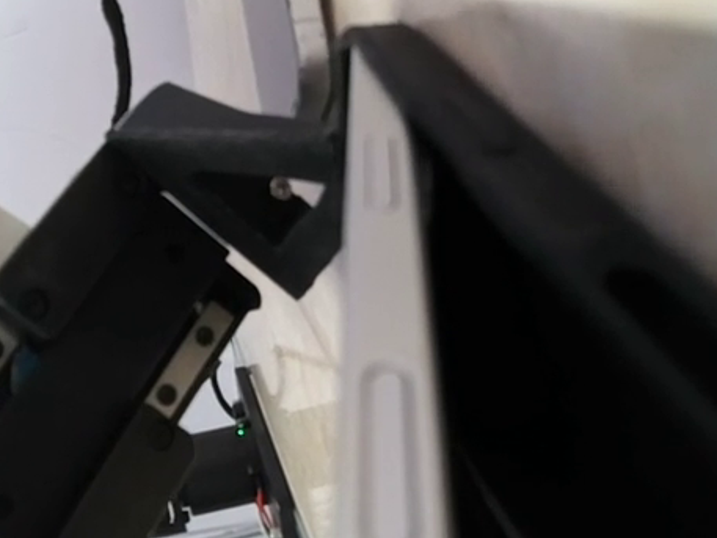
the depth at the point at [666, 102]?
7.2 cm

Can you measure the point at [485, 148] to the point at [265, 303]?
36.0 cm

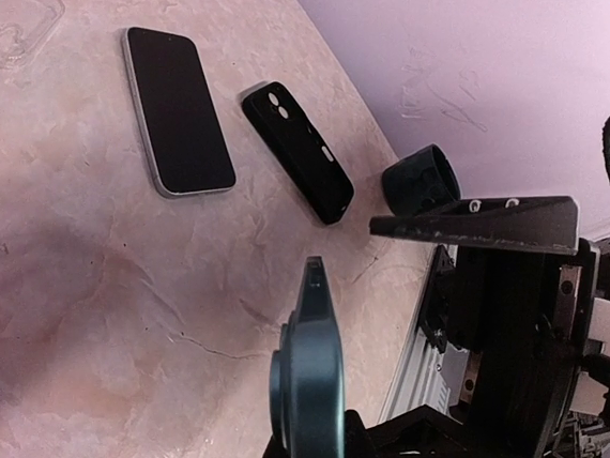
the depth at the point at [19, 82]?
17.4 cm

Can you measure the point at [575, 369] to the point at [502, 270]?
5.6 cm

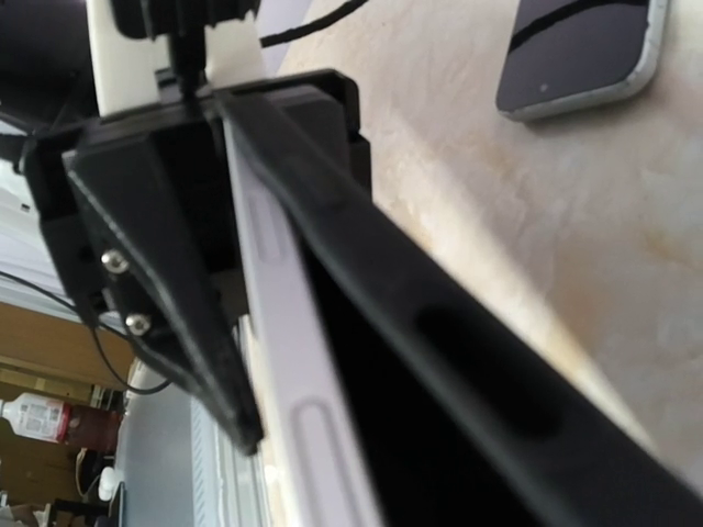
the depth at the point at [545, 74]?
19.0 cm

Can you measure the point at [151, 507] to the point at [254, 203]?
59.4 cm

